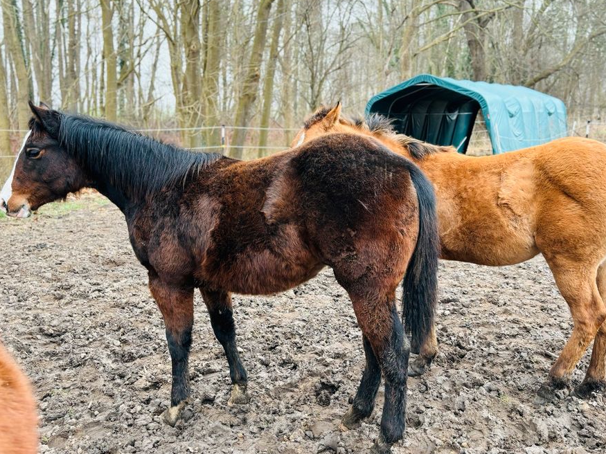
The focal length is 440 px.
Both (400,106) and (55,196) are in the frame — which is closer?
(55,196)

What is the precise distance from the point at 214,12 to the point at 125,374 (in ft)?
35.8

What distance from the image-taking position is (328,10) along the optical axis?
18498mm

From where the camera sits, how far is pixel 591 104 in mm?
25147

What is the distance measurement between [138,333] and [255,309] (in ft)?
3.71

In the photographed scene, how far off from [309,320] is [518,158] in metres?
2.24

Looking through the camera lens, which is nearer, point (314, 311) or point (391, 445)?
point (391, 445)

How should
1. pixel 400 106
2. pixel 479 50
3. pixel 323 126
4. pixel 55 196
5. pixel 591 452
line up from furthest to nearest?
pixel 479 50 → pixel 400 106 → pixel 323 126 → pixel 55 196 → pixel 591 452

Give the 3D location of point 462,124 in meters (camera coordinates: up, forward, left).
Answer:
(2.38, 10.15, -3.69)

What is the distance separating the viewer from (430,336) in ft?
9.68

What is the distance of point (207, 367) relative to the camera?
10.9ft

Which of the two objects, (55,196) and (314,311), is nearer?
(55,196)

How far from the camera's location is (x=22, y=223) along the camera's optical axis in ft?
26.4

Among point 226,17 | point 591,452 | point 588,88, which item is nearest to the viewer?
point 591,452

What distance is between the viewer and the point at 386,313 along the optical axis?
2379 mm

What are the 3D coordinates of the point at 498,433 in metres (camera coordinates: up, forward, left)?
(-1.20, 2.53, -1.14)

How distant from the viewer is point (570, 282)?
295cm

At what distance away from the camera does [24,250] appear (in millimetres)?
6270

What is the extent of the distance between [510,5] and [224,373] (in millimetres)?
14853

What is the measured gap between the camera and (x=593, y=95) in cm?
2538

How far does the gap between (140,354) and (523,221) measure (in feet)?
10.1

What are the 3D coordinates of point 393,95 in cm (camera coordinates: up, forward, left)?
(284, 951, -195)

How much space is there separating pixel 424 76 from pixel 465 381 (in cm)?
704
